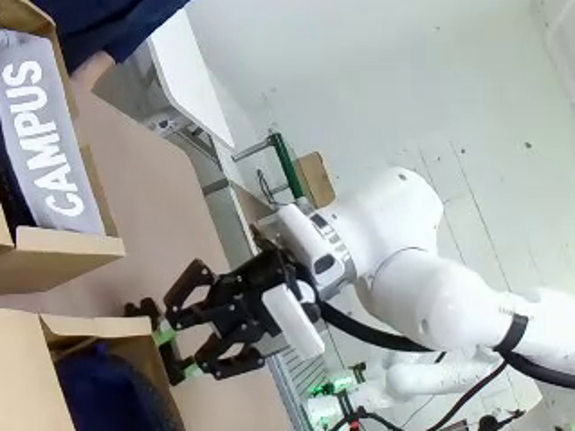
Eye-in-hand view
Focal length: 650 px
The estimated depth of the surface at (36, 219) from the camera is 42 centimeters.
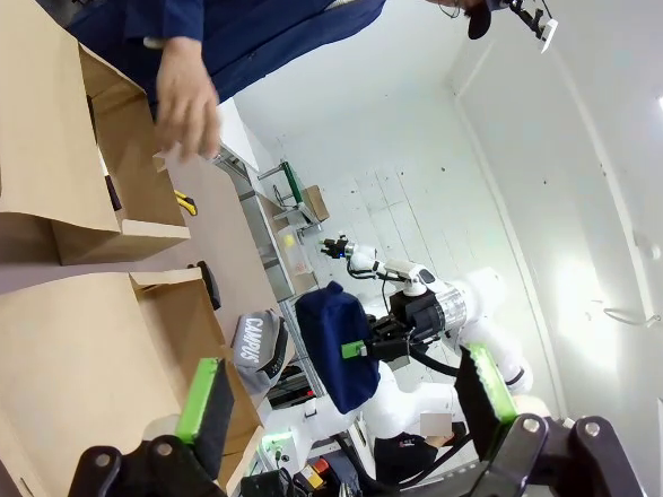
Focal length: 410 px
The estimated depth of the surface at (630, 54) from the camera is 149 centimeters.
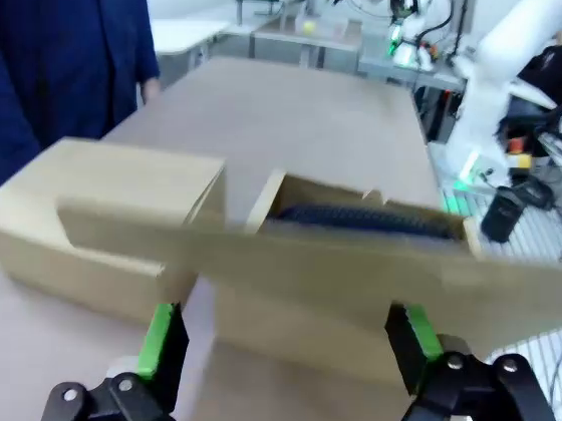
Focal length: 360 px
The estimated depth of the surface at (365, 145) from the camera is 66 centimeters.
